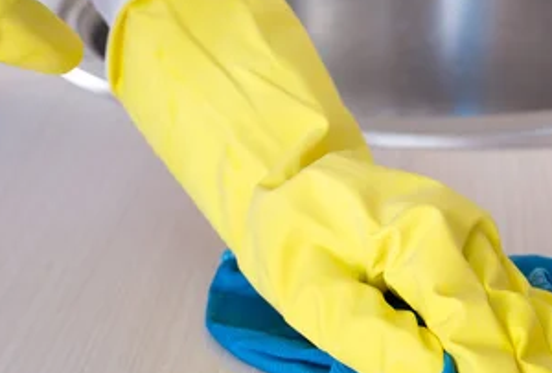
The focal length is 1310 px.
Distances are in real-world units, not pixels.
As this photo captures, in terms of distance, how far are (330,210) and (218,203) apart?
0.26 ft

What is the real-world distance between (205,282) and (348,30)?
678 mm

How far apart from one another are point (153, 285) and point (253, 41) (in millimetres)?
138

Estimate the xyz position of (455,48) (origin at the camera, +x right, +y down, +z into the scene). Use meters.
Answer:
(0.18, -0.14, 1.32)

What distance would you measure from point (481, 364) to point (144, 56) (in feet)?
0.84

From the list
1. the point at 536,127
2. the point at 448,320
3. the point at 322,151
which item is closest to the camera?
the point at 448,320

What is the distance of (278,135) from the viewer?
65 cm

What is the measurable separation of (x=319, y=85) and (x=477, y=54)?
647 mm

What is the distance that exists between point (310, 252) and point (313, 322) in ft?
0.10

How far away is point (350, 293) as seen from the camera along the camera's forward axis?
569 mm

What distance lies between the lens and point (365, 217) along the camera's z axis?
582mm

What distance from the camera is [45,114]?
903 mm

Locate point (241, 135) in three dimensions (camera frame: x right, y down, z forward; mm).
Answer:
(-17, -25, 650)

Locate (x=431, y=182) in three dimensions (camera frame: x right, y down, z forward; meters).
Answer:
(0.07, 0.00, 0.61)

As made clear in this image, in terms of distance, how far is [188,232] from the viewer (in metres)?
0.74

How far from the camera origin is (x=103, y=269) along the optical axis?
28.0 inches

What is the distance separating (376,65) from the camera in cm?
133

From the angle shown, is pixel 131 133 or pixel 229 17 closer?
pixel 229 17

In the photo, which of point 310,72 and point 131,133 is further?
point 131,133

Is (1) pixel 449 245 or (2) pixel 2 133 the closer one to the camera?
(1) pixel 449 245

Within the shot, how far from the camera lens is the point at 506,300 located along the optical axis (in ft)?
1.85

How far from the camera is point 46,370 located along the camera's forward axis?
24.6 inches

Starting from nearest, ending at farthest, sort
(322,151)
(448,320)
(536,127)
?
(448,320) < (322,151) < (536,127)
